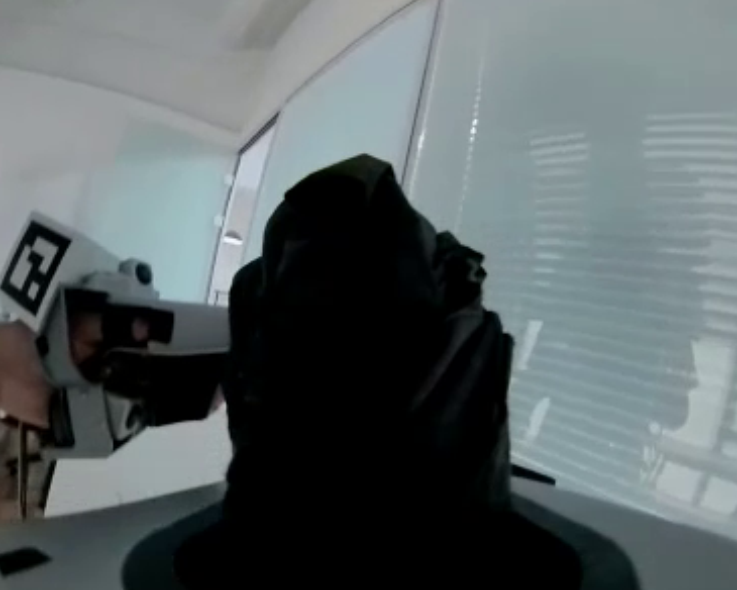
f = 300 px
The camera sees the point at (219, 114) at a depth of 233.7 cm.
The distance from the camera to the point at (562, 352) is 41.8 cm.
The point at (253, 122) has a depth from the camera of 218.2 cm.
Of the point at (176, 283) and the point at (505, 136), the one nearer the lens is the point at (505, 136).
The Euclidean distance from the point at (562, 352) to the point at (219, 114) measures 298.1 cm.
